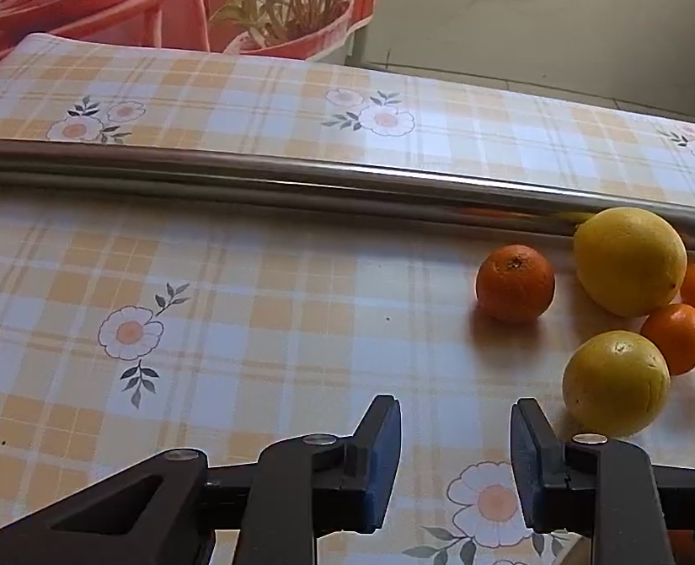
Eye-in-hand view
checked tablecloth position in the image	<43, 300>
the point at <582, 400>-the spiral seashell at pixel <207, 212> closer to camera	not in view
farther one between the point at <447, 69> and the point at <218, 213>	the point at <447, 69>
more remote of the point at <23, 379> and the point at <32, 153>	the point at <32, 153>
